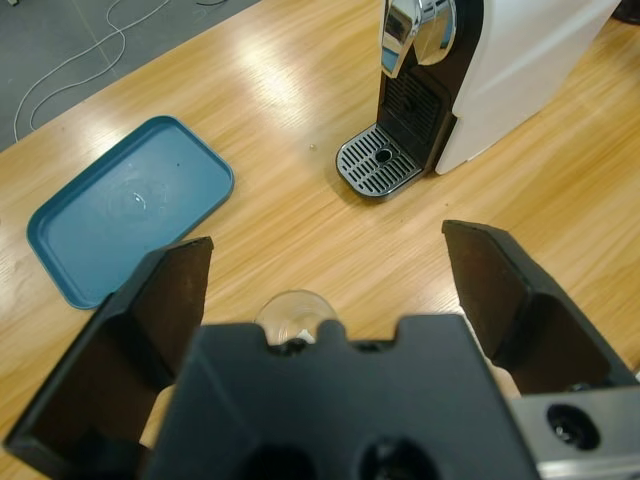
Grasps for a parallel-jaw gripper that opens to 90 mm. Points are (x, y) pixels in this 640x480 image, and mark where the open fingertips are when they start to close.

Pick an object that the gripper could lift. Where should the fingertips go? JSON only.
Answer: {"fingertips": [[70, 175], [92, 194]]}

